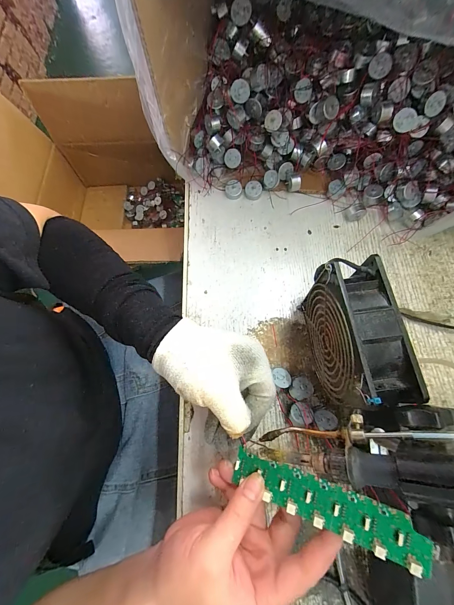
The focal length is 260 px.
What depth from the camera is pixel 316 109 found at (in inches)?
12.61

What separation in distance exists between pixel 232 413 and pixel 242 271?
7.72 inches

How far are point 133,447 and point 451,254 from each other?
0.502 meters

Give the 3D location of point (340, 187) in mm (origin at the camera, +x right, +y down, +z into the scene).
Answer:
(155, -157, 361)

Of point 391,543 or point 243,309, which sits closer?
point 391,543

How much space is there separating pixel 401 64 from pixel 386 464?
398 millimetres

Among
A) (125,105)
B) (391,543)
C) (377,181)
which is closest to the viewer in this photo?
(391,543)

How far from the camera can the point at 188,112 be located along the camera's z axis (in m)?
0.335

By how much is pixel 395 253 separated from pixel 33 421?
46.8cm

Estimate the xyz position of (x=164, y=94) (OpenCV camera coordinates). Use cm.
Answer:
(-6.6, -22.1, 28.1)

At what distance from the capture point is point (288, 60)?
1.048 ft

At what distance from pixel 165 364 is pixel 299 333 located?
0.577 ft

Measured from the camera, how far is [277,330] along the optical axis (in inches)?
12.81

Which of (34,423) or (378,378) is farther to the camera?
(34,423)

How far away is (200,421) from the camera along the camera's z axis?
29.5cm

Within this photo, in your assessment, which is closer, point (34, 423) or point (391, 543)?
point (391, 543)

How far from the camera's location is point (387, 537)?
179 millimetres

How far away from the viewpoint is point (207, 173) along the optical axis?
1.233ft

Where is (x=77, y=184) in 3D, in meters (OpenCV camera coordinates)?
(-0.423, -0.336, 0.751)

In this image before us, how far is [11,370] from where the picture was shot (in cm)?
25.1

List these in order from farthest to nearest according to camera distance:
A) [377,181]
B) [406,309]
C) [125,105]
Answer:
[125,105] > [377,181] > [406,309]

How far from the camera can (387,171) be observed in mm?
347

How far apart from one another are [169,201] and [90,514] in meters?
0.677
